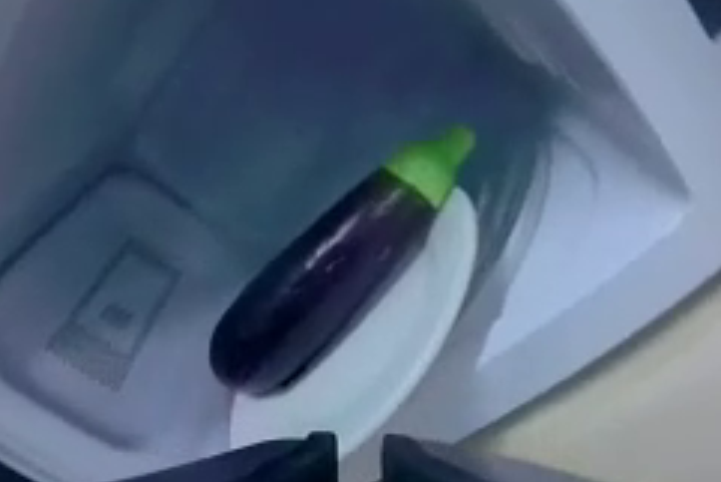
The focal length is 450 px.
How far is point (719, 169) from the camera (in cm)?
11.2
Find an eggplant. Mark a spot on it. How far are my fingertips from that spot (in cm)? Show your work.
Where the fingertips would meet: pixel (331, 431), depth ≈ 10.7 cm
Eggplant: pixel (300, 306), depth ≈ 18.3 cm
Ahead = object depth - fingertip depth = 18.3 - 10.7 = 7.6 cm
Right of the fingertips ≈ -1.7 cm
Down from the fingertips ≈ -1.7 cm
Straight-line distance = √(ahead² + right² + down²) = √(7.6² + (-1.7)² + (-1.7)²) = 8.0 cm
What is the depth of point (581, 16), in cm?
9.5
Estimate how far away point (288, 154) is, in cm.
37.4
